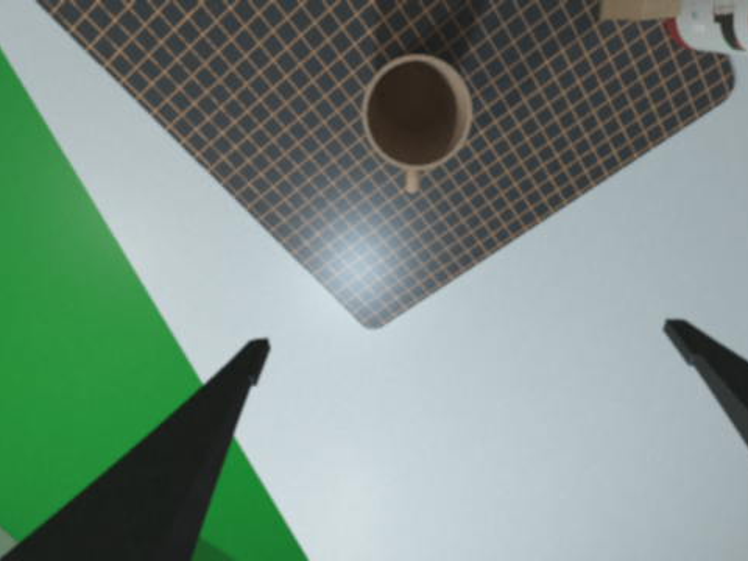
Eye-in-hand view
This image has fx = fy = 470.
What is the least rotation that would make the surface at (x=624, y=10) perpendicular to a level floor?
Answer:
0 degrees
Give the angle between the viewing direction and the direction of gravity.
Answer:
30 degrees
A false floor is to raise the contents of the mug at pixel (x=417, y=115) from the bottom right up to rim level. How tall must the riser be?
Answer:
3.3 in
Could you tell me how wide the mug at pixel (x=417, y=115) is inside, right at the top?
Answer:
2.6 in
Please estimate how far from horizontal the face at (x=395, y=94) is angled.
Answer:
0 degrees
